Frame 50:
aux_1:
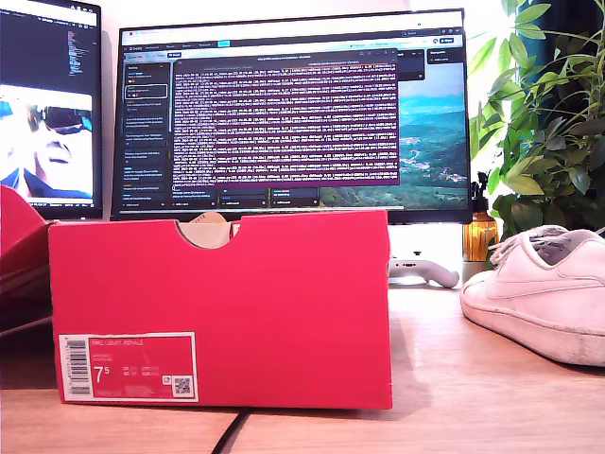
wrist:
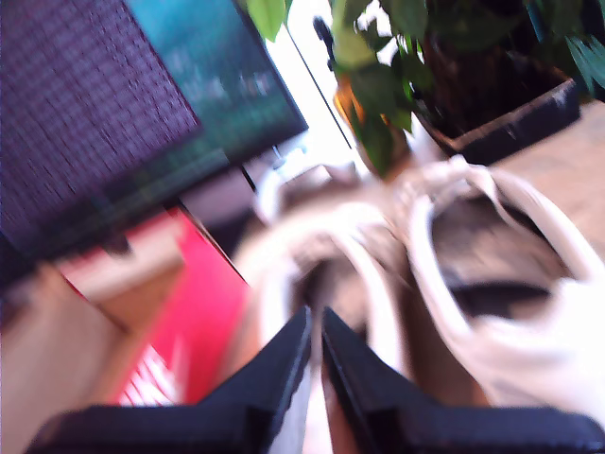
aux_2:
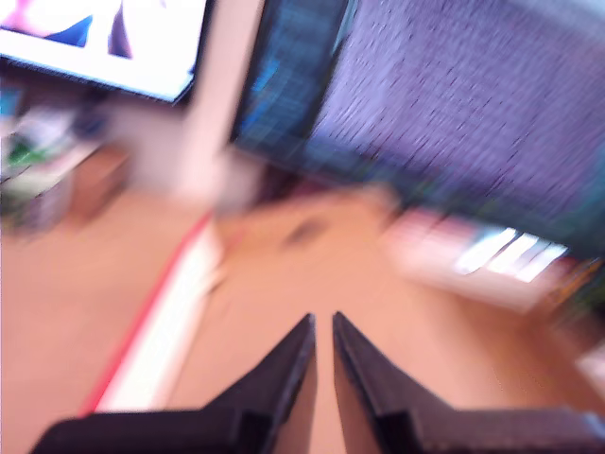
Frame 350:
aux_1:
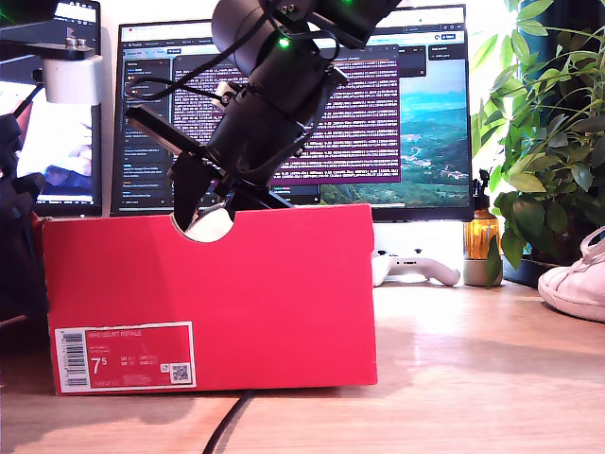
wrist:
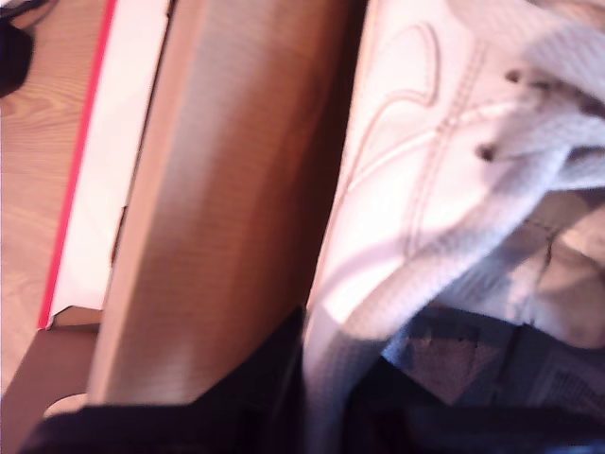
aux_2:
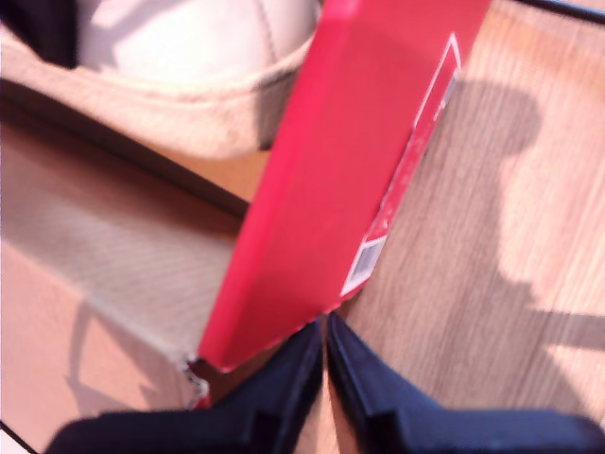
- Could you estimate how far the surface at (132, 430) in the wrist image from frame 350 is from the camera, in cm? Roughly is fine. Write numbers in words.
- Five centimetres.
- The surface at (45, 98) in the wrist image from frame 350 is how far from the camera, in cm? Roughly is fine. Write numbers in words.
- Forty-three centimetres.
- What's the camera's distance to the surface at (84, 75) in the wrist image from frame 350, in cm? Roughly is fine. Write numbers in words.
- Thirty-nine centimetres.
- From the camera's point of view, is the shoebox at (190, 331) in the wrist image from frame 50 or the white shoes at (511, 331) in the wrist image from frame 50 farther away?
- The shoebox.
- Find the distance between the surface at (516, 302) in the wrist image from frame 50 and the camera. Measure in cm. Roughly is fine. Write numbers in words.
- Twenty-five centimetres.
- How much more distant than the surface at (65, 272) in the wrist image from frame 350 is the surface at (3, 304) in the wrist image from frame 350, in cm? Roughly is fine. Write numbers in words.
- Ten centimetres.
